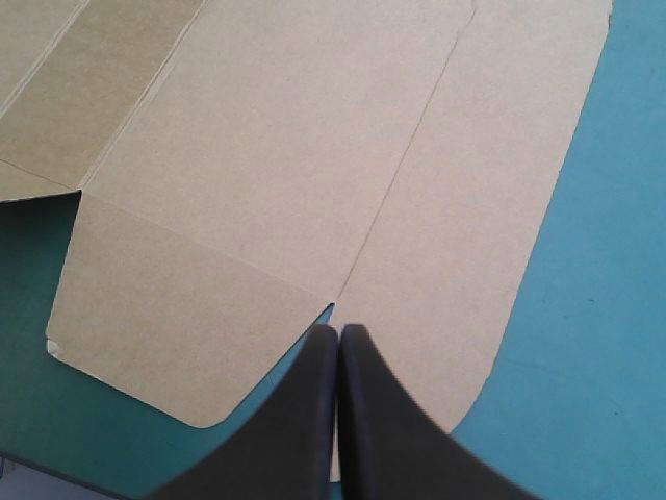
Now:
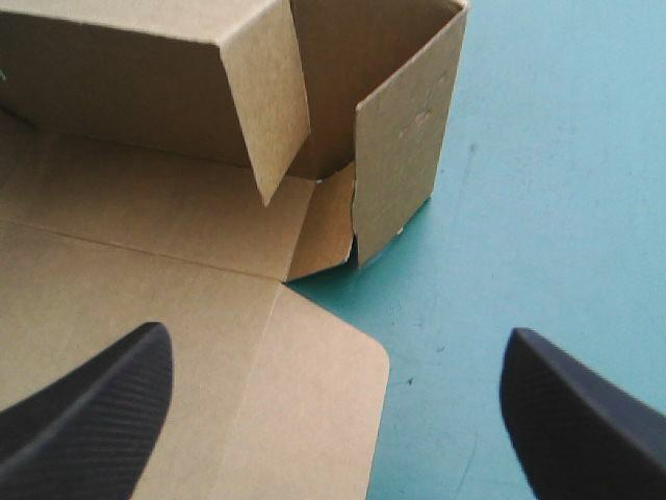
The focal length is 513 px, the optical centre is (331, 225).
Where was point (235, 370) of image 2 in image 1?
[228, 238]
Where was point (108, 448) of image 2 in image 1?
on the gripper
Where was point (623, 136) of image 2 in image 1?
out of view
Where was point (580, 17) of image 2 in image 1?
out of view
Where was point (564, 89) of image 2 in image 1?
out of view
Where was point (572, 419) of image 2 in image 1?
on the gripper
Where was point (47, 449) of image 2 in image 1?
on the gripper
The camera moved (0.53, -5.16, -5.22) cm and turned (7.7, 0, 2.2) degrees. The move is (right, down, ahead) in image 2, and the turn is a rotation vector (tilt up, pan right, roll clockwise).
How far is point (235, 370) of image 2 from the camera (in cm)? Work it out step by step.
Same point in image 1: (228, 238)
Lens distortion: small
Corrected for the turn = (228, 238) rotated by (-7.7, 0, -2.2) degrees = (229, 312)
Parallax in y = 312 - 370 = -58 px
Pixels from centre = 312 - 225 = 87 px
Depth = (focal length * move down - pixels from centre * move ahead) / parallax = (513 * (-5.16) - 87 * (-5.22)) / (-58) = (-2647.08 - (-454.14)) / (-58) = -2192.94 / (-58) = 37.8 cm
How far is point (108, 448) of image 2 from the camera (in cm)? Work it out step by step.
Same point in image 1: it moves with the camera, so can't triangulate
Estimated depth: about 9.2 cm
